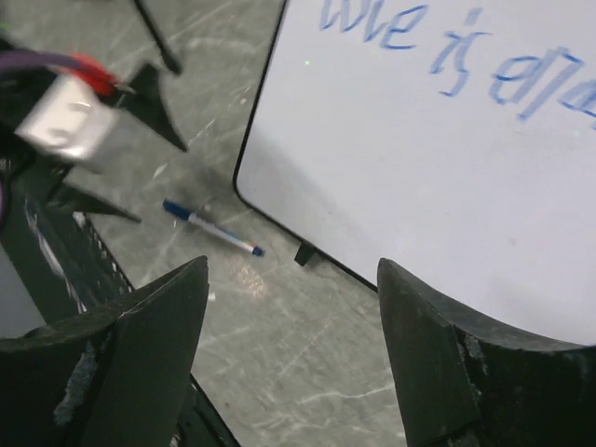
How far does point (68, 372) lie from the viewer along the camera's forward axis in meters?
0.064

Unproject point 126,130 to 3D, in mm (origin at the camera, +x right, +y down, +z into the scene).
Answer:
(-121, -61, 245)

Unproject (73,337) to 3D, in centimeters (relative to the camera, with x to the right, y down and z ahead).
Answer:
(-4.5, 2.3, 7.1)

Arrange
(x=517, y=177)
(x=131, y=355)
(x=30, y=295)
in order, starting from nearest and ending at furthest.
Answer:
(x=131, y=355) < (x=517, y=177) < (x=30, y=295)

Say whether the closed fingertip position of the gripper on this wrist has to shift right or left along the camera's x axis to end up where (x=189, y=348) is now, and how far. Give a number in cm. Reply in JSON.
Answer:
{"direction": "left", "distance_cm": 3.5}

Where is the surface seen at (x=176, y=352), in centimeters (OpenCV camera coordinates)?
(-4.1, 4.2, 11.6)

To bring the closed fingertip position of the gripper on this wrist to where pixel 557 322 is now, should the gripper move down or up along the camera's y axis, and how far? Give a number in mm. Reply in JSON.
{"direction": "down", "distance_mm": 59}

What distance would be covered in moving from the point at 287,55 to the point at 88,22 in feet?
1.327

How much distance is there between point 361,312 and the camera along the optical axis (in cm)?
38.6

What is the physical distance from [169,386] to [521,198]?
0.262 meters

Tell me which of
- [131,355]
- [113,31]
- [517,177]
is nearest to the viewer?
[131,355]

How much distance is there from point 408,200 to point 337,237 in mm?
82

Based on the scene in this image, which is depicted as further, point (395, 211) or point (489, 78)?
point (395, 211)

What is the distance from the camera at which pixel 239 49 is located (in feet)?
1.569

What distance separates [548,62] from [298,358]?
33.9 cm

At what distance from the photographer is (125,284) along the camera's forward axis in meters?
0.449

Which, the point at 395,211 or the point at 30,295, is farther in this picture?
the point at 30,295

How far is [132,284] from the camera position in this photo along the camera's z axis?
0.448 metres

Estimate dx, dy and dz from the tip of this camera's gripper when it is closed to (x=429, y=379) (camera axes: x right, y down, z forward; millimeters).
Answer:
(36, 20, -60)

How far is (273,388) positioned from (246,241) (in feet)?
0.536

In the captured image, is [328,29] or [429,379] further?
[328,29]

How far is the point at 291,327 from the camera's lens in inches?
15.68

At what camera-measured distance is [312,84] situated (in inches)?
12.90

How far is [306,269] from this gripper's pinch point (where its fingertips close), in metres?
0.260

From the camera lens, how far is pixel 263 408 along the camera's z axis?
389 millimetres

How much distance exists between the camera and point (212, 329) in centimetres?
41.6

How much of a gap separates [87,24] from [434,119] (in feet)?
1.794
